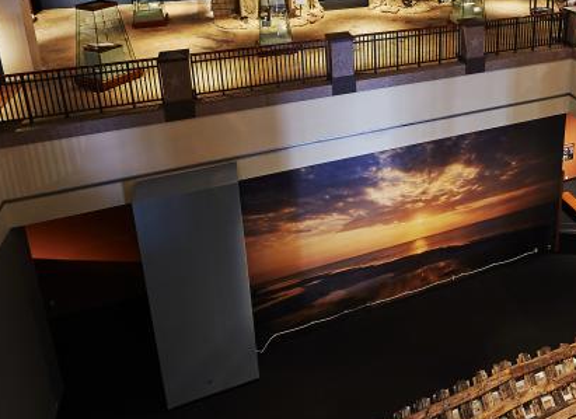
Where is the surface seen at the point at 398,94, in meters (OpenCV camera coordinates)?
(1.96, -2.00, 9.76)

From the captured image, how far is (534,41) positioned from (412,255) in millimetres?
5143

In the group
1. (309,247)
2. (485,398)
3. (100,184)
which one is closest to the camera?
(485,398)

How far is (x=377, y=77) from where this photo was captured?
31.3ft

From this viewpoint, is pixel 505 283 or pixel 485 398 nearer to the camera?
pixel 485 398

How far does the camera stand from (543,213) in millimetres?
12613

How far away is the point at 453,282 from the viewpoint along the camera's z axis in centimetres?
1283

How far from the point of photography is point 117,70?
9.37 meters

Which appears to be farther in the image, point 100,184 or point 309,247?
point 309,247

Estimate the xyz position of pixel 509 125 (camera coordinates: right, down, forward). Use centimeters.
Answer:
(459, -169, 1116)

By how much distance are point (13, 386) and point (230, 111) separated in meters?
4.65

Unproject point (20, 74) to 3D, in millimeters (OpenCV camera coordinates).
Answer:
(-3441, -1890, 8479)

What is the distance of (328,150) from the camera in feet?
32.8

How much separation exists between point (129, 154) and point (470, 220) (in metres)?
6.97

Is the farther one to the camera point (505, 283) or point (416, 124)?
point (505, 283)

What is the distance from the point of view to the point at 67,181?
9240 millimetres

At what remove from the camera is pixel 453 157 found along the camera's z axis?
11253mm

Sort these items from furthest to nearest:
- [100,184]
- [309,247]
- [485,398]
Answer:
1. [309,247]
2. [100,184]
3. [485,398]

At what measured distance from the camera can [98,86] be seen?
9.12 metres

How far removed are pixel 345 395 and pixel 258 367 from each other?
1.71 meters

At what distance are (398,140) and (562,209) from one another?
5.69 meters

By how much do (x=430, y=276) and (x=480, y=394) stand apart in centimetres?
501

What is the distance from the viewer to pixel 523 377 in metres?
7.86
